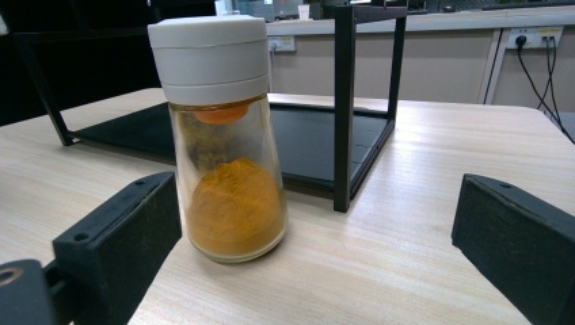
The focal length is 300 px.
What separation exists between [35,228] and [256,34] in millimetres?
236

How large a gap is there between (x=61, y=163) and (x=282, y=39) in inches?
57.93

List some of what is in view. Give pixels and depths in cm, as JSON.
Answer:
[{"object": "white cap", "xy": [212, 61], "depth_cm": 13.1}]

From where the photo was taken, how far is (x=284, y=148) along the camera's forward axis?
315mm

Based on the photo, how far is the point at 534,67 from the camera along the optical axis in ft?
3.792

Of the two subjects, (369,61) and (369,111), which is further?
(369,61)

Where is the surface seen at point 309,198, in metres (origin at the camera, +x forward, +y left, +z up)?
(0.250, -0.019, -0.030)

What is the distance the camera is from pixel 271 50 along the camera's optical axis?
169.7 centimetres

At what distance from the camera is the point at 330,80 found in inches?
62.23

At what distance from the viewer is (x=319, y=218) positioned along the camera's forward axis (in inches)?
8.87

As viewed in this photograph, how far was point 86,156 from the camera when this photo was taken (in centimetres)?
36.0

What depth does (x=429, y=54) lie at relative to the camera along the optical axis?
1.310m

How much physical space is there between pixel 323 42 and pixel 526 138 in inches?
51.47

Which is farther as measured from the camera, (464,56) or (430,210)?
(464,56)

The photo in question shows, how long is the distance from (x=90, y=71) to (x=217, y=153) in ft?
4.344

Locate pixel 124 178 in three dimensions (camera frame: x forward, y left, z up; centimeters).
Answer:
(30.3, 16.8, -1.6)

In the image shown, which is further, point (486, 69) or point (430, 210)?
point (486, 69)

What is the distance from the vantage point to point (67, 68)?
1.100m
